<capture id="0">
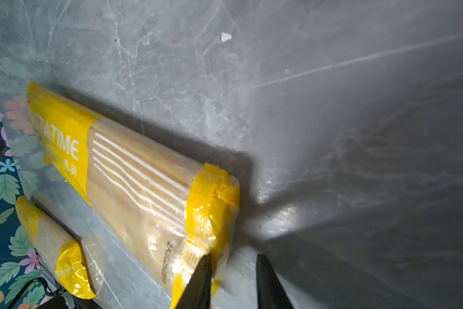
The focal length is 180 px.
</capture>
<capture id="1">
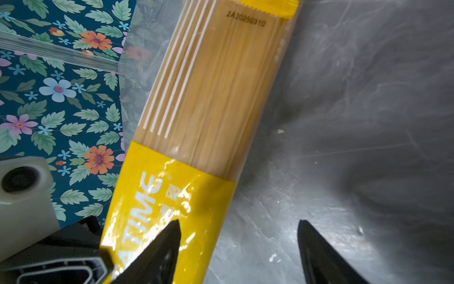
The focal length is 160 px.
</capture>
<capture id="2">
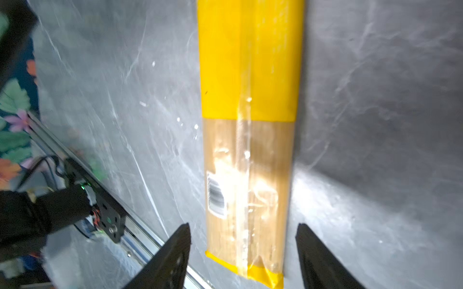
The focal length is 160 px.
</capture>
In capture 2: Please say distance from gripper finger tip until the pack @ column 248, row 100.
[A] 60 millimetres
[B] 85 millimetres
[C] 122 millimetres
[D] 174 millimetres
B
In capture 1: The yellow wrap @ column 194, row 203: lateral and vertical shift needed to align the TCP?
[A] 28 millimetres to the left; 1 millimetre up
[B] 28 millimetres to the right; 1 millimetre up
A
